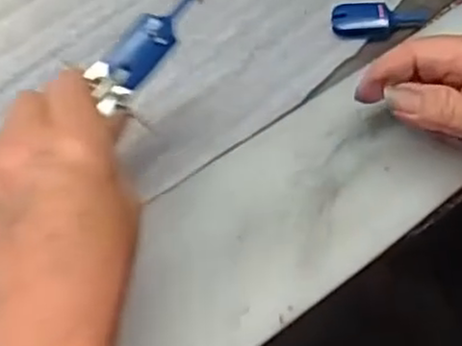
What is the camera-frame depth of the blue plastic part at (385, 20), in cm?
44.7
